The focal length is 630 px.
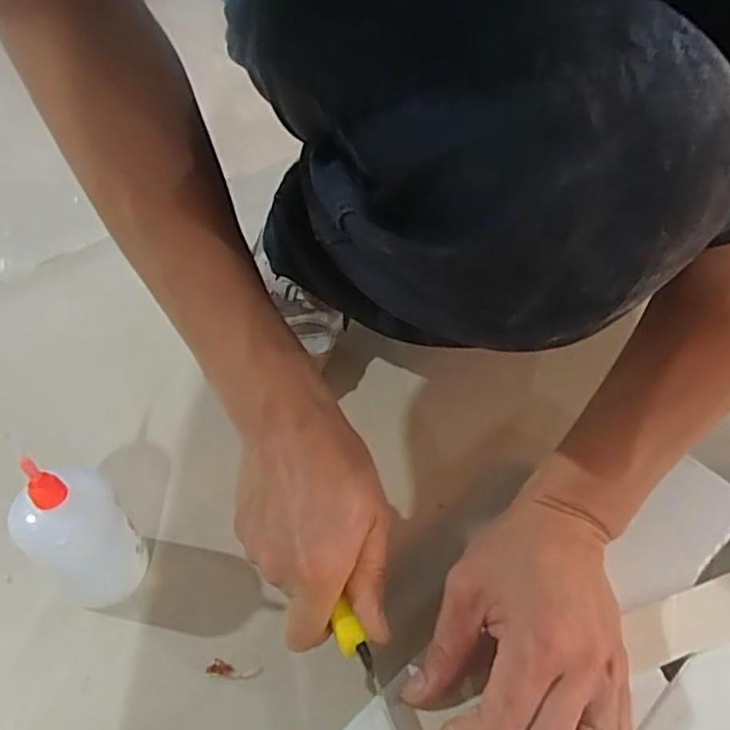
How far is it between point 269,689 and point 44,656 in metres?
0.139

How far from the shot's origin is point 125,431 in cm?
49.5

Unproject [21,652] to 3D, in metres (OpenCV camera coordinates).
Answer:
(-0.207, 0.174, 0.386)

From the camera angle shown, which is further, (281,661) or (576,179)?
(281,661)

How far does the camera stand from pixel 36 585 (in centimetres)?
41.4

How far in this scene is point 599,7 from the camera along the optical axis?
178 mm

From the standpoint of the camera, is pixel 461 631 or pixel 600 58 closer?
pixel 600 58

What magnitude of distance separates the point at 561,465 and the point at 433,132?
0.196 meters

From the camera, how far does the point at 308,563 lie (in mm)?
315

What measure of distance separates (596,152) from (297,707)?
33.1cm

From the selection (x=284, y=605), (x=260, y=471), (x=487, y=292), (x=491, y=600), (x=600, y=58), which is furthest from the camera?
(x=284, y=605)

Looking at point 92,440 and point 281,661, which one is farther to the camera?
point 92,440

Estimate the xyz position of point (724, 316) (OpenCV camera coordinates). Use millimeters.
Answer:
(161, -22, 273)

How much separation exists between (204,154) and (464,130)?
206 millimetres

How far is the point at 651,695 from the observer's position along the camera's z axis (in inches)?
12.43

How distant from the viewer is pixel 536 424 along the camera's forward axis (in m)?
0.487

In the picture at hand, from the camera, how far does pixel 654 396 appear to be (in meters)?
0.295

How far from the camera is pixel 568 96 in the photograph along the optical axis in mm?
172

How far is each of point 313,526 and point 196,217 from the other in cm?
17.1

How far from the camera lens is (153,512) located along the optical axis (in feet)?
1.472

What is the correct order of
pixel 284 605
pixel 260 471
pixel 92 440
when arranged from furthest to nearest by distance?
pixel 92 440 → pixel 284 605 → pixel 260 471

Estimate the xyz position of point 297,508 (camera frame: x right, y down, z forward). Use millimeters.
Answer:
(-34, 75, 327)

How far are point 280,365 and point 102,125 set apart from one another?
14.6 centimetres
